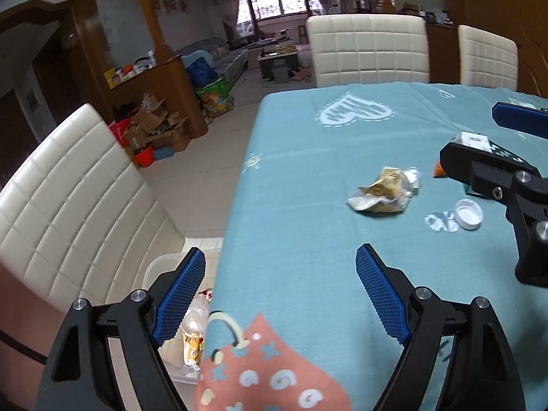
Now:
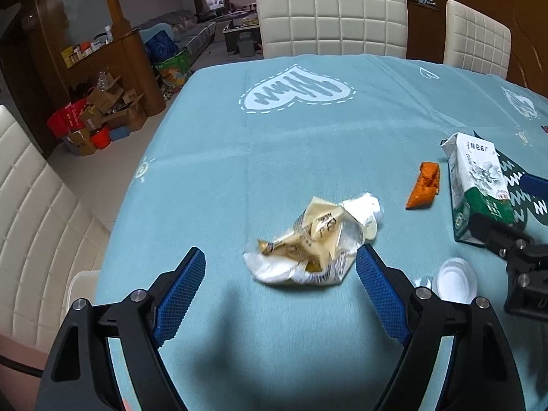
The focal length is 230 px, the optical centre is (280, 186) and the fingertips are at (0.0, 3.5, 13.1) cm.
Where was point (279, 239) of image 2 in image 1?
[370, 185]
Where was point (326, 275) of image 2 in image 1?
[396, 202]
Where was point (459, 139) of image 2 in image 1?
[463, 135]
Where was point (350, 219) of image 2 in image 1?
[405, 177]
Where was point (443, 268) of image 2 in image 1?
[459, 206]
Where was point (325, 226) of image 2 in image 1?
[392, 179]
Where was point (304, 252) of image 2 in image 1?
[384, 189]
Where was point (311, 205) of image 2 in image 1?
[383, 170]
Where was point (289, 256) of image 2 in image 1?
[375, 194]
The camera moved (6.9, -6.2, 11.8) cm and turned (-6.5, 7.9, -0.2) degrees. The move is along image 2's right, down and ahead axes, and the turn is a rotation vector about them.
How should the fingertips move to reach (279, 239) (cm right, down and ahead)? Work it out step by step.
In image 1: (370, 185)
Lens distortion: small
With the camera's turn undone = (370, 185) rotated by (6.5, -7.9, 0.2) degrees = (336, 160)
Disparity in y = 160 - 239 = -79 px
Pixels from centre = 160 - 186 = -26 px
Depth = (focal length * move down - pixels from centre * move ahead) / disparity = (230 * (-6.2) - (-26) * 11.8) / (-79) = (-1426 - (-306.8)) / (-79) = -1119.2 / (-79) = 14.2 cm
Right of the camera = (x - centre x) * depth / focal length = (279 - 280) * 14.2 / 230 = -0.1 cm
Down from the camera = (y - centre y) * depth / focal length = (239 - 186) * 14.2 / 230 = 3.3 cm
From the fingertips = (right, down, depth) - fingertips = (-0.1, 3.3, 14.2) - (0.0, 3.5, 13.1) = (-0.1, -0.2, 1.1) cm
If I closed now, would that point be between the fingertips? maybe
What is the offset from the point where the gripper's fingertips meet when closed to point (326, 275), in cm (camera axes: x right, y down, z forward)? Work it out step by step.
In image 1: (396, 202)
Lens distortion: large, but it mostly cancels out here
With the camera's turn undone = (396, 202) rotated by (6.5, -7.9, 0.2) degrees = (358, 176)
Disparity in y = 176 - 275 = -99 px
Pixels from centre = 176 - 186 = -10 px
Depth = (focal length * move down - pixels from centre * move ahead) / disparity = (230 * (-6.2) - (-10) * 11.8) / (-99) = (-1426 - (-118)) / (-99) = -1308 / (-99) = 13.2 cm
Right of the camera ≈ 2.8 cm
Down from the camera ≈ 5.5 cm
From the fingertips = (right, down, depth) - fingertips = (2.8, 5.5, 13.2) - (0.0, 3.5, 13.1) = (2.8, 2.0, 0.1) cm
If I closed now, would that point be between the fingertips? no
